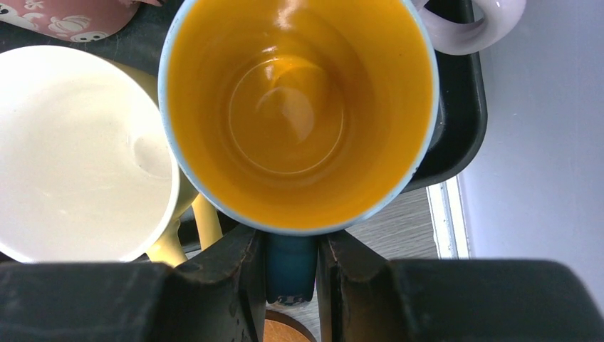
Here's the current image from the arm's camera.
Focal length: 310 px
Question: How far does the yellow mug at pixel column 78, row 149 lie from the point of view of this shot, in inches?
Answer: Looks like 6.0in.

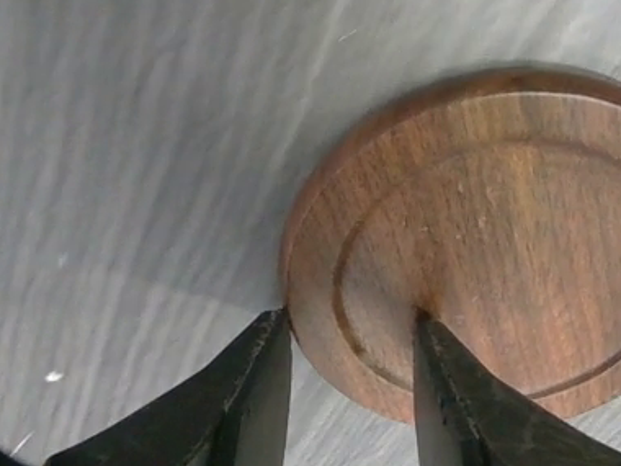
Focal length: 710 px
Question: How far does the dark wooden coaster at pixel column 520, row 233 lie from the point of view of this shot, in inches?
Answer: Looks like 5.3in.

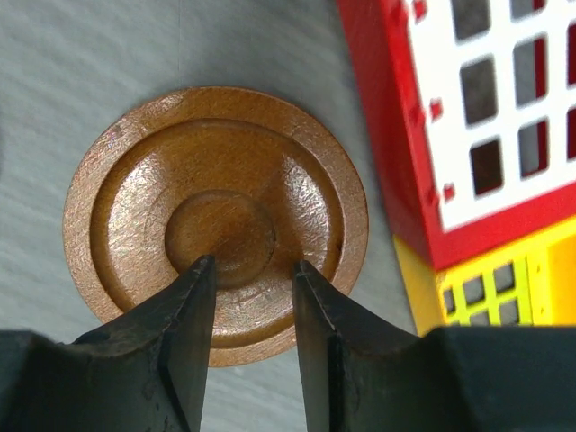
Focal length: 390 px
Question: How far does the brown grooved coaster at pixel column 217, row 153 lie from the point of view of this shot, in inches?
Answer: Looks like 5.2in.

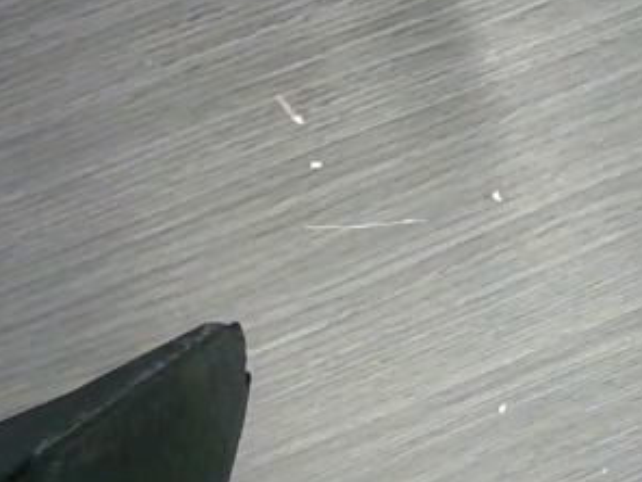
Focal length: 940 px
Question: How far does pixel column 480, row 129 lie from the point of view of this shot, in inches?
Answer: Looks like 11.2in.

